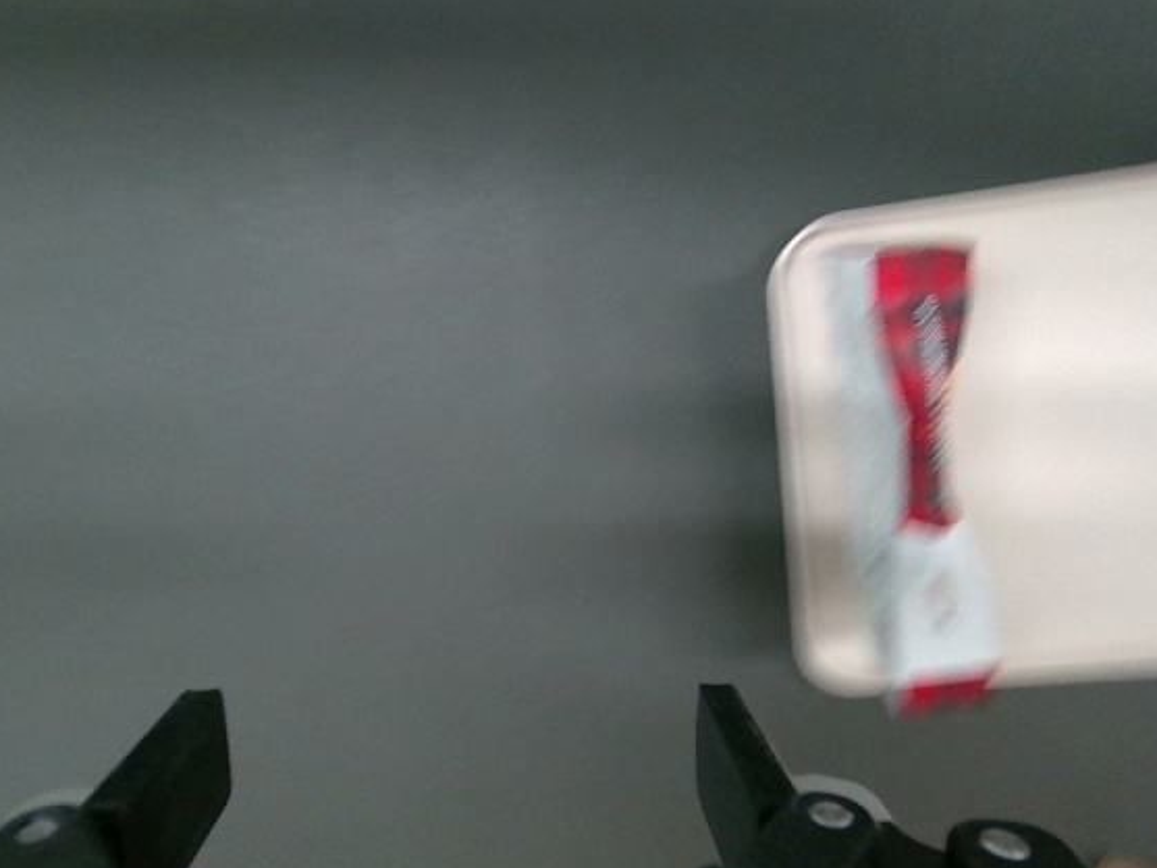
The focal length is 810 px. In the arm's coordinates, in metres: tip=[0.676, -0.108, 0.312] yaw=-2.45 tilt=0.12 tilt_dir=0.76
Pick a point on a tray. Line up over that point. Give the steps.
Tray: pixel (1070, 426)
Going straight down, the gripper lands at: (552, 434)
Gap right in the picture ≈ 0.274 m
Gap up in the picture ≈ 0.007 m
Picture right, in the arm's axes = (cos(yaw), sin(yaw)) = (cos(-2.45), sin(-2.45)) = (-0.770, -0.638)
Picture up, in the arm's axes = (-sin(yaw), cos(yaw)) = (0.638, -0.770)
Move = gap right × picture right + gap up × picture up = 0.274 × (-0.770, -0.638) + 0.007 × (0.638, -0.770) = (-0.207, -0.180) m
Goal = tip + move = (0.676, -0.108) + (-0.207, -0.180) = (0.469, -0.288) m
Length of the move = √((-0.207)² + (-0.180)²) = 0.274 m
Already lined up (within 0.02 m)? 0.274 ≥ 0.02, so no
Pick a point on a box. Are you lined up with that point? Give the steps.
Box: pixel (919, 476)
Going straight down, the gripper lands at: (552, 434)
Gap right in the picture ≈ 0.168 m
Gap up in the picture ≈ -0.003 m
Picture right, in the arm's axes = (cos(yaw), sin(yaw)) = (cos(-2.45), sin(-2.45)) = (-0.770, -0.638)
Picture up, in the arm's axes = (-sin(yaw), cos(yaw)) = (0.638, -0.770)
Move = gap right × picture right + gap up × picture up = 0.168 × (-0.770, -0.638) + (-0.003) × (0.638, -0.770) = (-0.131, -0.105) m
Goal = tip + move = (0.676, -0.108) + (-0.131, -0.105) = (0.545, -0.213) m
Length of the move = √((-0.131)² + (-0.105)²) = 0.168 m
Lined up (within 0.02 m)? 0.168 ≥ 0.02, so no
